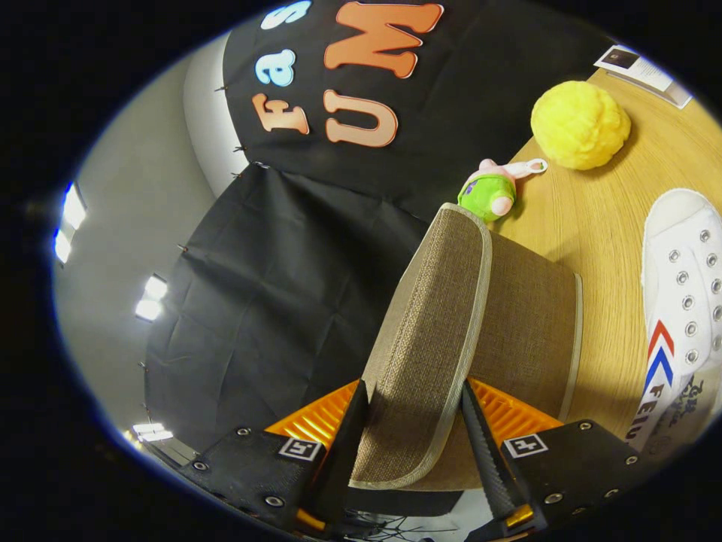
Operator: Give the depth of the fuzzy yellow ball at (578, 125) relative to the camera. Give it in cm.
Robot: 14.1 centimetres.
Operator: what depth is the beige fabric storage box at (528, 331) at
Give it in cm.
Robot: 14.5 centimetres.
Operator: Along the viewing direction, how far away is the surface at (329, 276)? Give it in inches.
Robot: 43.0 inches.
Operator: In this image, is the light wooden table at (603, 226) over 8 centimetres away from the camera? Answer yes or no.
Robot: Yes.
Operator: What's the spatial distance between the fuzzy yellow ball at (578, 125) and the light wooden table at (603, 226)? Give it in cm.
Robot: 14.1 centimetres.
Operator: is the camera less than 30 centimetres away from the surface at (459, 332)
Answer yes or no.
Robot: Yes.
